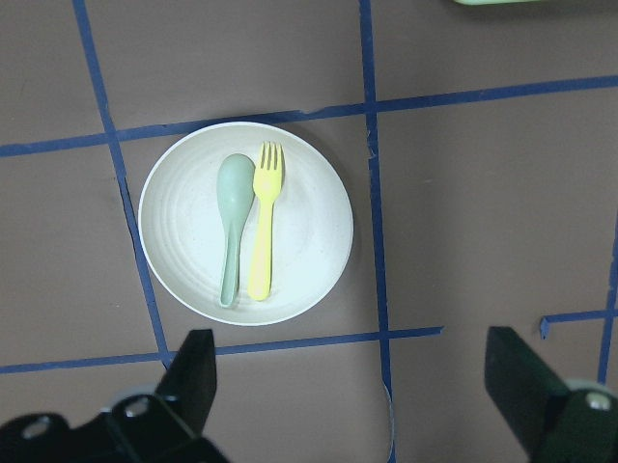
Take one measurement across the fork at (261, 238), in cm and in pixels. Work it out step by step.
Physical size: about 15.7 cm
Edges: (254, 299), (273, 143)
Size in pixels = sqrt((273 - 254)^2 + (299 - 143)^2) = 157 px
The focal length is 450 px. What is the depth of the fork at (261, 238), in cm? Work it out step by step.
Distance from the camera = focal length * physical size / size in pixels = 450 * 15.7 / 157 = 45.0 cm
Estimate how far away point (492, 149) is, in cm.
42.3
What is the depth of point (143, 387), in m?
0.502
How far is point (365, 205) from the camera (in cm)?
44.2
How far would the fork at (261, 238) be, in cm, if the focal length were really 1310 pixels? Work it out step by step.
Distance from the camera = focal length * physical size / size in pixels = 1310 * 15.7 / 157 = 131.0 cm
